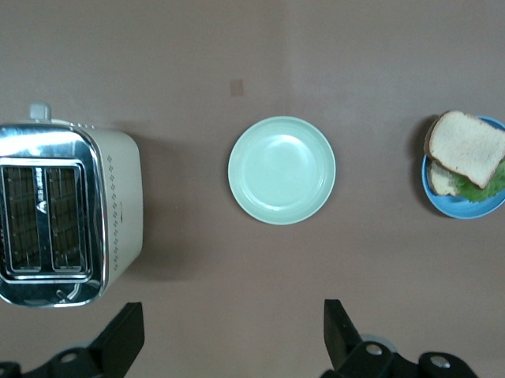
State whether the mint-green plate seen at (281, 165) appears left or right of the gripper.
Right, I think.

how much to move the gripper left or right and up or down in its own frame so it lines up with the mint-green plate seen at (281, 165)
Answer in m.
Move the gripper 0.059 m to the right and 0.076 m up.

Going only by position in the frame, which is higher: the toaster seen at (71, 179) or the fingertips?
The toaster seen at (71, 179) is higher in the frame.

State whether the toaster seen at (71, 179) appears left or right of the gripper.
Left, I think.

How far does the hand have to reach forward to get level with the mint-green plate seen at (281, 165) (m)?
0.422 m from the fingertips.

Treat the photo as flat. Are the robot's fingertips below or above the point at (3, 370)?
The robot's fingertips appear above the point at (3, 370) in the photo.

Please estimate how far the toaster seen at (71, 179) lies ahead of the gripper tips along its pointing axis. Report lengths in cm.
Approximately 24.9 cm.

